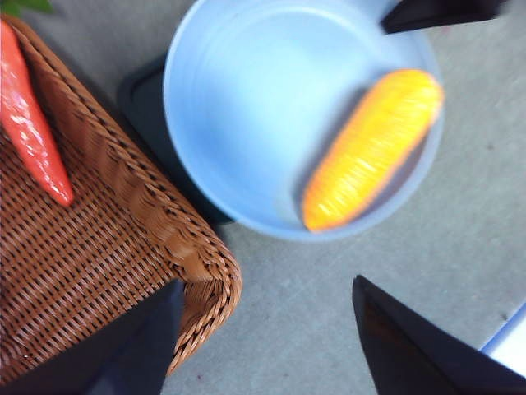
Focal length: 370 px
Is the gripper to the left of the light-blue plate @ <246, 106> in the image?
No.
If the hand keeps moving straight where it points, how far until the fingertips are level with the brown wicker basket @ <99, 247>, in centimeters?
17.3 cm.
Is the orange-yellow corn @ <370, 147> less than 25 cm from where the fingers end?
Yes.
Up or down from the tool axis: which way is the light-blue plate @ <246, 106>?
Up.
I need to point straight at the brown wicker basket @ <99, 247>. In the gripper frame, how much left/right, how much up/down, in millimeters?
142 mm to the left, then 77 mm down.
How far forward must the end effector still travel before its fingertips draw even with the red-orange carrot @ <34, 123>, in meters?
0.184 m.
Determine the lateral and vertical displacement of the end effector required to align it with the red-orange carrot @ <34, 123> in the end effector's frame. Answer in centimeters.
18.1 cm to the left, then 2.4 cm up.
